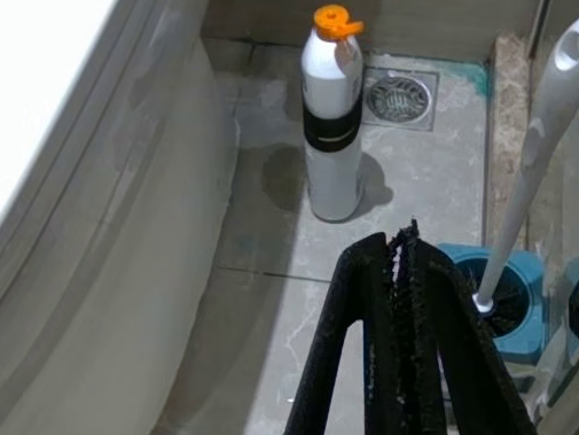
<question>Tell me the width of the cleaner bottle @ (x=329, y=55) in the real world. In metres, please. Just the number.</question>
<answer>0.053</answer>
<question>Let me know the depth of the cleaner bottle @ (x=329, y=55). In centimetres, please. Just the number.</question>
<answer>64.9</answer>
